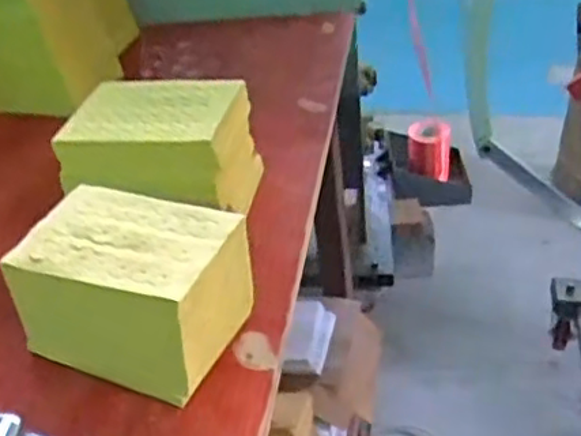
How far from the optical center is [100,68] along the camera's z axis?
0.962 metres

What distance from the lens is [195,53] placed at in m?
1.077

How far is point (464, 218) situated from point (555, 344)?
0.433 meters

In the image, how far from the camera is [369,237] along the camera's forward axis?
5.555 ft

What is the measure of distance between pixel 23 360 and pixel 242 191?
0.803 feet

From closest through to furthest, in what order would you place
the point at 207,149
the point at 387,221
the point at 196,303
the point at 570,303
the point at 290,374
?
the point at 196,303 < the point at 207,149 < the point at 290,374 < the point at 570,303 < the point at 387,221

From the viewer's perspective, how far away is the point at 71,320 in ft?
1.886

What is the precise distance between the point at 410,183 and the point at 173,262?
135.1 cm

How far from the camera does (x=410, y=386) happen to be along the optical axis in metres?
1.575

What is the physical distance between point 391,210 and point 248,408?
1.276 meters

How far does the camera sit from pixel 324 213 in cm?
102.9

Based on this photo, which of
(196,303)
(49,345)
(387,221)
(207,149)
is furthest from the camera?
(387,221)

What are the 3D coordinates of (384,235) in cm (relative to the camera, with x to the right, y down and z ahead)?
(21.9, 4.0, 176.8)

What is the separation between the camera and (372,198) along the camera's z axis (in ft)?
5.760

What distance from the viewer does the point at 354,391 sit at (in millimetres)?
1024

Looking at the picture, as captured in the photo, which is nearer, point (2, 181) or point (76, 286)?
point (76, 286)

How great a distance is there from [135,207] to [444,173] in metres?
1.455

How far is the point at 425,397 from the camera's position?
1572mm

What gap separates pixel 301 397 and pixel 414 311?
92.7 cm

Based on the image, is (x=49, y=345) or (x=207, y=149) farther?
(x=207, y=149)

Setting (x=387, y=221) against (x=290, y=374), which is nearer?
(x=290, y=374)

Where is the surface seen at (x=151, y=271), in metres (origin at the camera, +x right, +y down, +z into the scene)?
(-0.101, 0.039, 0.549)

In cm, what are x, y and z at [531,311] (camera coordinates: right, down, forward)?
(58.5, 22.7, 185.1)
